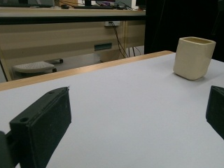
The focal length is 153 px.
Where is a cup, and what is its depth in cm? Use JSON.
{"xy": [194, 58], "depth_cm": 40.8}
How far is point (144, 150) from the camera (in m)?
0.225
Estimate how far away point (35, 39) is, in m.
1.249
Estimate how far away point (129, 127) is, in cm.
26.8
